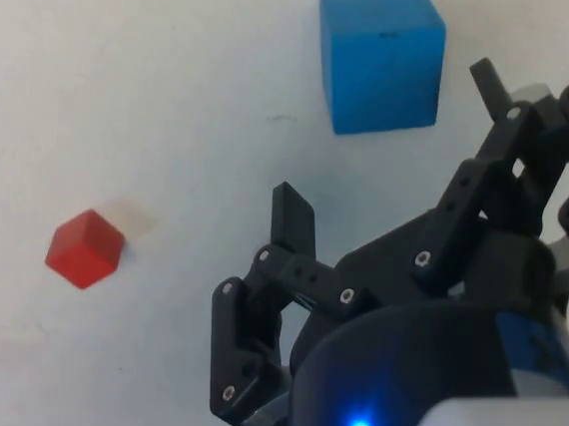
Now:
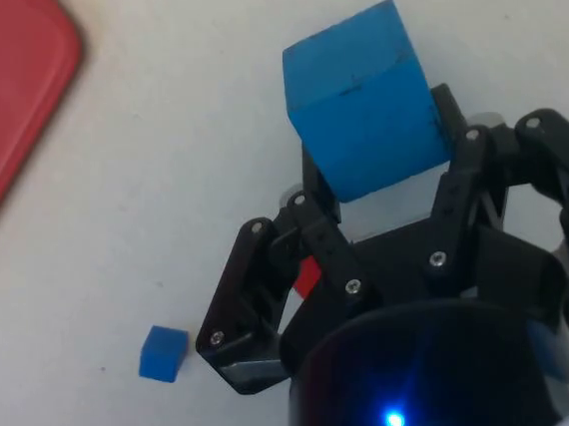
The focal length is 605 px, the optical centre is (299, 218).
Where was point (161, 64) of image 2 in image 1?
out of view
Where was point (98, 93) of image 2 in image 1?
out of view
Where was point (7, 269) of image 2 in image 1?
out of view
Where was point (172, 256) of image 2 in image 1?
out of view
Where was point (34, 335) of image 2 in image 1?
out of view
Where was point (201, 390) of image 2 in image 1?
out of view
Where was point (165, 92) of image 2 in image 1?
out of view
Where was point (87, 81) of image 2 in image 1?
out of view
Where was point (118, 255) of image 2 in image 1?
out of view
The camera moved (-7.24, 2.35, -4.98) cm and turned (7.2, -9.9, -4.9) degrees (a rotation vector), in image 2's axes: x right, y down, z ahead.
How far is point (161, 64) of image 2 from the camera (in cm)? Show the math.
In image 1: out of view, so can't triangulate
Depth ≈ 36.6 cm
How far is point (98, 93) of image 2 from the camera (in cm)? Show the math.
In image 1: out of view, so can't triangulate
Depth ≈ 38.0 cm
